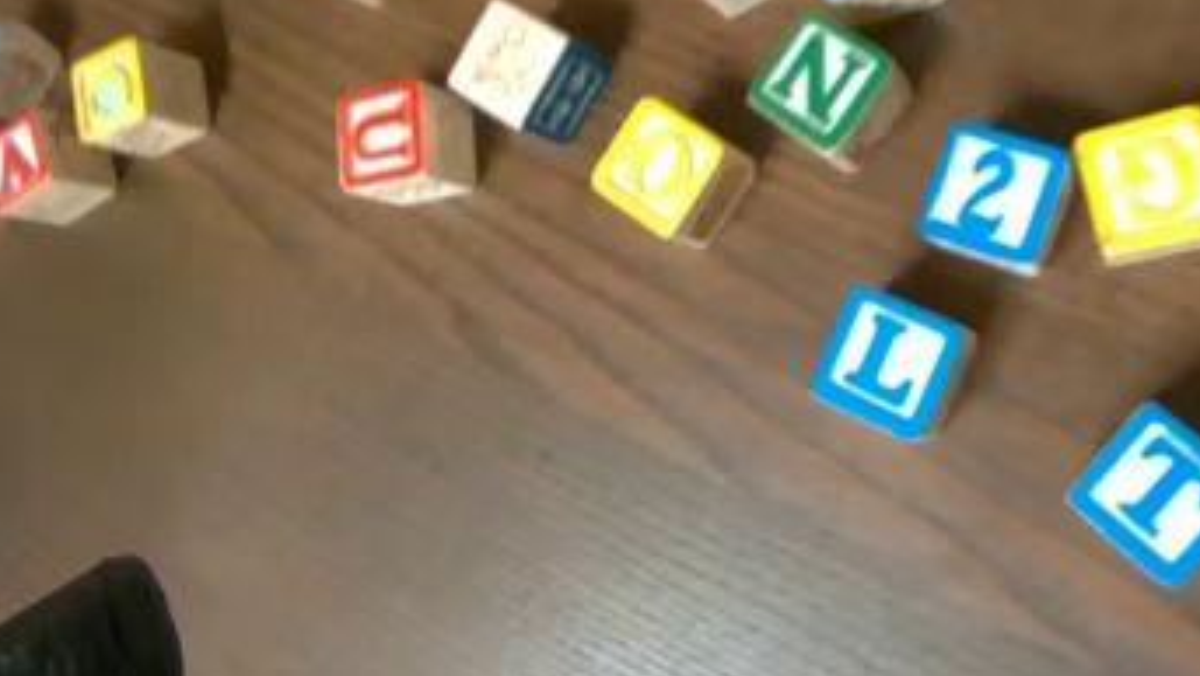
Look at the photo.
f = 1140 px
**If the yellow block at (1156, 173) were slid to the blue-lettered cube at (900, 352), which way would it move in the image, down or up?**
down

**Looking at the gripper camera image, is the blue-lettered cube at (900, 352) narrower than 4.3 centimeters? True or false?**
True

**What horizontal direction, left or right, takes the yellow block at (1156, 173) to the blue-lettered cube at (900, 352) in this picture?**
left

